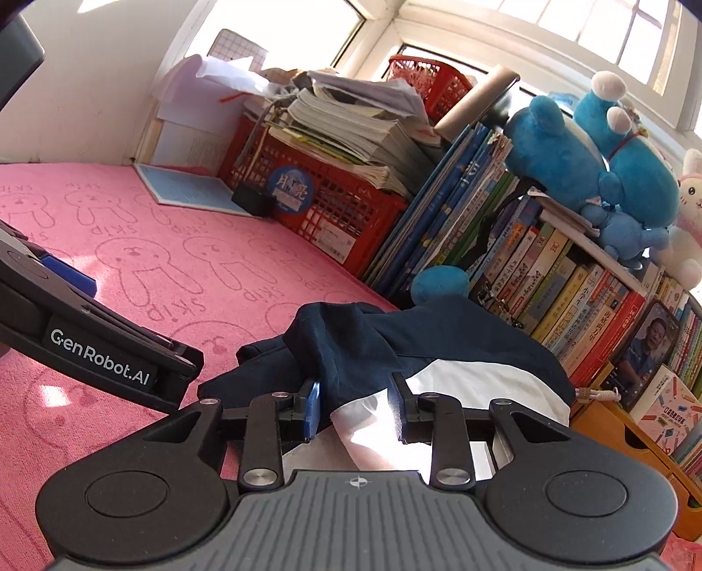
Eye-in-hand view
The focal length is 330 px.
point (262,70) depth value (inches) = 20
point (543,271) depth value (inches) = 16
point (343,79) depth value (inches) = 16
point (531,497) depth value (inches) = 2
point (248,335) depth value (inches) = 10
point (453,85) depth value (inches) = 16
